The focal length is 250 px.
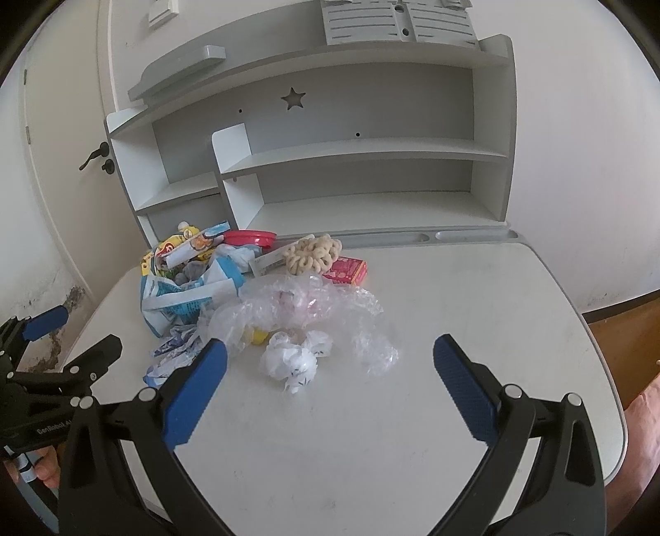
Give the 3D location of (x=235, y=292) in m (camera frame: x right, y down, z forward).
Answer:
(-0.097, 0.020, 0.246)

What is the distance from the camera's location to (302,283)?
8.66 inches

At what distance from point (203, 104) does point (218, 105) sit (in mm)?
41

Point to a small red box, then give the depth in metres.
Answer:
(347, 270), 0.299 metres

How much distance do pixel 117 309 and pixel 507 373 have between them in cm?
54.8

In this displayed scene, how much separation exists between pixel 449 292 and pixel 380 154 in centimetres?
23.0

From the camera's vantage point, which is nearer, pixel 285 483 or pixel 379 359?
pixel 285 483

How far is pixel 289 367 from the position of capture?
0.188 meters

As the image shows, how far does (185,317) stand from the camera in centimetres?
24.3

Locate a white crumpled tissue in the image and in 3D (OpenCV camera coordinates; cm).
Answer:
[291,363], at (-3.1, 7.1, 18.8)

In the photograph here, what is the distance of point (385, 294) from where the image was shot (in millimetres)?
284

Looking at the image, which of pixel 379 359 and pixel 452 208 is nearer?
pixel 379 359

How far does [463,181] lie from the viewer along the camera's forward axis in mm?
483

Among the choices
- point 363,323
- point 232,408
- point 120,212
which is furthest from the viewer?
point 120,212

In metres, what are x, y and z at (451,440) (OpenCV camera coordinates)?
(0.086, 0.121, 0.138)

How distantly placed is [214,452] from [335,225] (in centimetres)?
39.7

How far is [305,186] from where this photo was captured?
0.527 metres

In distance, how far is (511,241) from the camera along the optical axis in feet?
1.119

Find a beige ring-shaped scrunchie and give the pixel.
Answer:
[314,251]

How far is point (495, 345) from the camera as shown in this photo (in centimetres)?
19.7
